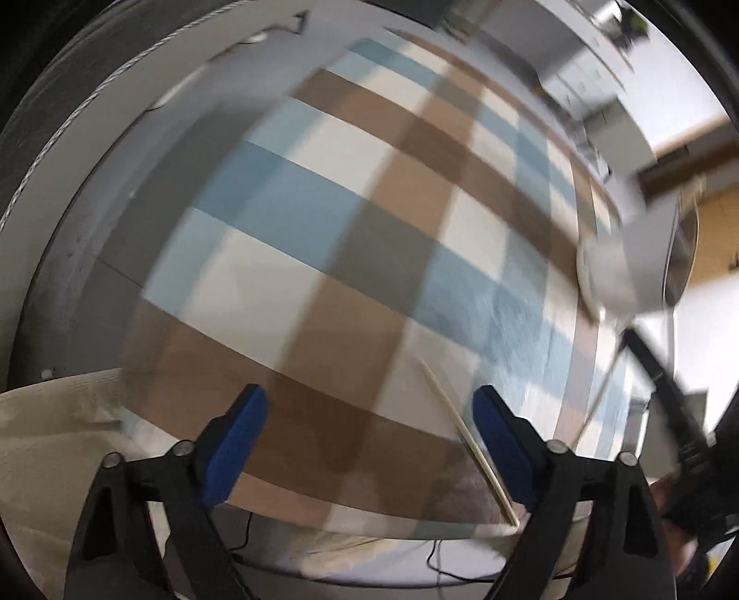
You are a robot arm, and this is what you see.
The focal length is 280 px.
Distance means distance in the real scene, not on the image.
From the spot at (380, 167) to the spot at (155, 333) it is 0.186 m.
Depth comparison of the spot at (380, 167) and the spot at (155, 333): the farther is the spot at (380, 167).
In this photo, of the spot at (169, 154) and the spot at (128, 347), the more distant one is the spot at (169, 154).
From the viewpoint of this photo, the spot at (526, 295) is 0.222 m away.
Looking through the camera, the spot at (574, 357) is about 0.237 m away.
In the real scene, the spot at (551, 247) and the spot at (574, 357) are separated by 0.118 m, point to point.
